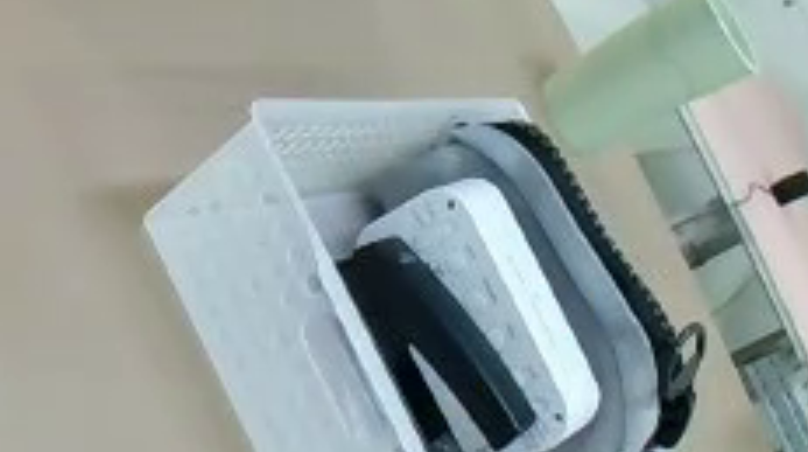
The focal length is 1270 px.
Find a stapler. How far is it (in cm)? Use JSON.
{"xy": [428, 338], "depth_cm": 58.8}
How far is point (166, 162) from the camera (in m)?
0.541
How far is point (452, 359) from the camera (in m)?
0.587
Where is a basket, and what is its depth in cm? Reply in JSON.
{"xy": [306, 418], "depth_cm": 48.5}
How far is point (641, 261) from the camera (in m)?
0.979
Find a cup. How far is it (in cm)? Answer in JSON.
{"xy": [641, 75], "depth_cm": 92.3}
